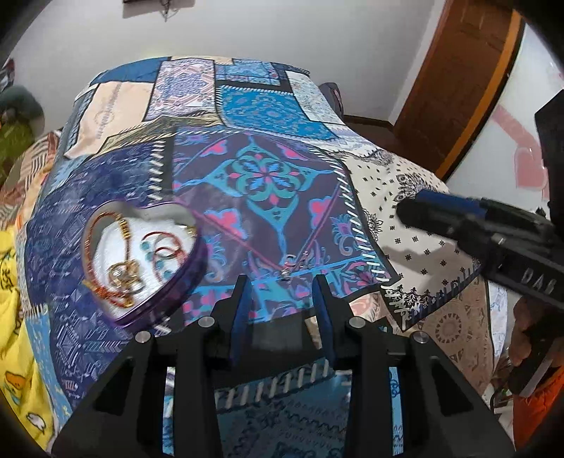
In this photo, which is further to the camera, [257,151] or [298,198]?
[257,151]

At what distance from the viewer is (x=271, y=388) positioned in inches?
4.61

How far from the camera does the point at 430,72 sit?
3.963ft

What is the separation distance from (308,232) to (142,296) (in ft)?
0.50

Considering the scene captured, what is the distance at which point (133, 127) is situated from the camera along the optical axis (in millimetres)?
329

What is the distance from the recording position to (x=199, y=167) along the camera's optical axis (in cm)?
20.0

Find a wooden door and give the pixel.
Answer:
(458,81)

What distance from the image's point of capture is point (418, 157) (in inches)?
65.30

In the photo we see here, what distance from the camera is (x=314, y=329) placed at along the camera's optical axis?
153 mm

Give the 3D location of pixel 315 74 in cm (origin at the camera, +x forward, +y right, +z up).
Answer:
(128.2, 24.0, 111.4)

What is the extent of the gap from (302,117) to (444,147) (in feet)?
5.33

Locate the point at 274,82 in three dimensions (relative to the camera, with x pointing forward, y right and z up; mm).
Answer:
(545, -25, 432)

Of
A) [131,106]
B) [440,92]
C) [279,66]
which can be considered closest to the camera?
[131,106]

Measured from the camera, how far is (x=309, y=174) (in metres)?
0.23

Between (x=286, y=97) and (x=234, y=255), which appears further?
(x=286, y=97)

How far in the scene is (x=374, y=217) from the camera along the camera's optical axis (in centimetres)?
24.0

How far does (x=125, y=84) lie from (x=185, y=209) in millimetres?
538

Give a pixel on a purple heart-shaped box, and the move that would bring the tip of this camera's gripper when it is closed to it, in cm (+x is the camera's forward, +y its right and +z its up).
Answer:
(141,268), offset (-0.4, -9.8, 0.6)

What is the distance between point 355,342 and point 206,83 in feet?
2.07
